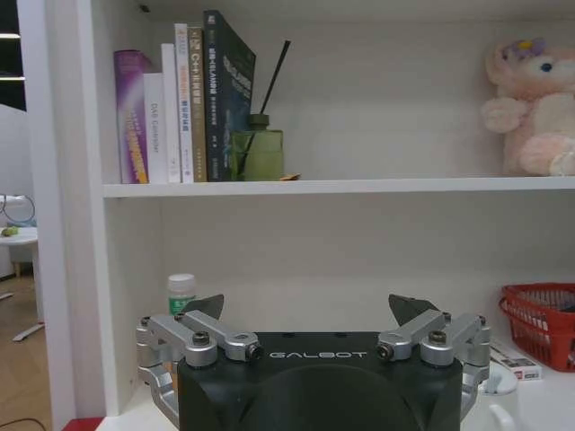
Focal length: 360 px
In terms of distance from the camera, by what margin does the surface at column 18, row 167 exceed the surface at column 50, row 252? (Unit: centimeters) The surface at column 18, row 167 sits 334.2 centimeters further back.
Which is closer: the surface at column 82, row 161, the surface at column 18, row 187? The surface at column 82, row 161 is the nearer one.
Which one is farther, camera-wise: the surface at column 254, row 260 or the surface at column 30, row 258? The surface at column 30, row 258 is more distant.
